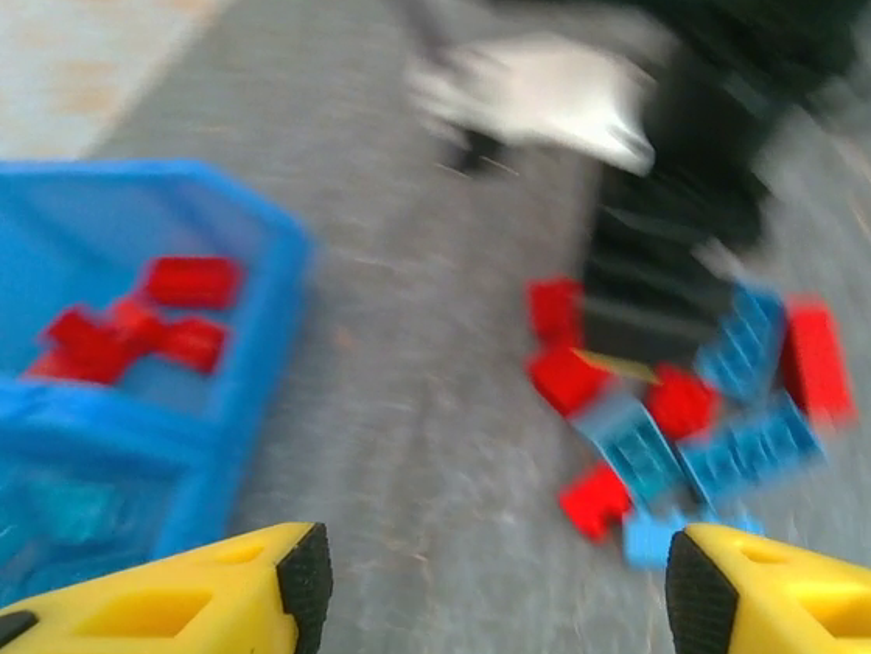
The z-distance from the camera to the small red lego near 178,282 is 16.9 in.
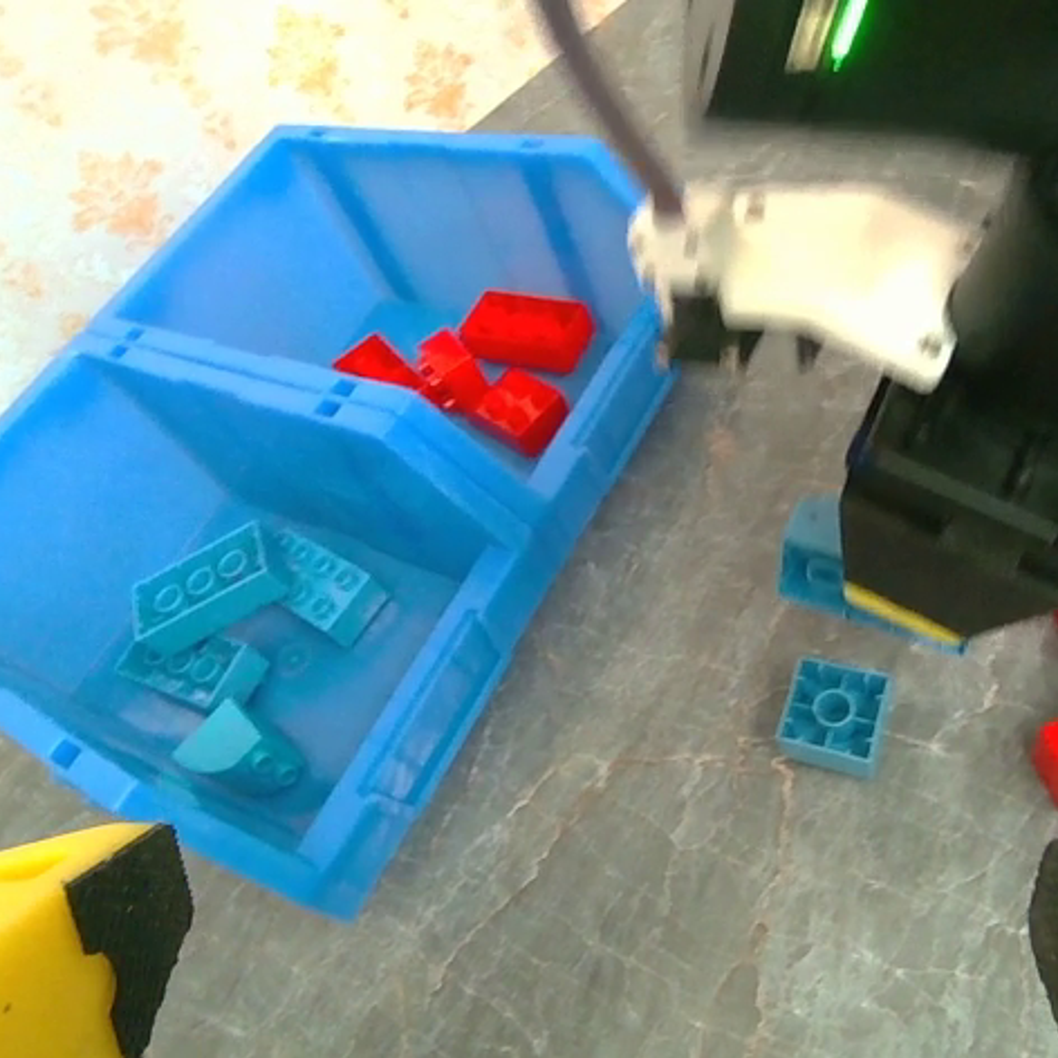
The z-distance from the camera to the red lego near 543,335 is 17.4 in.
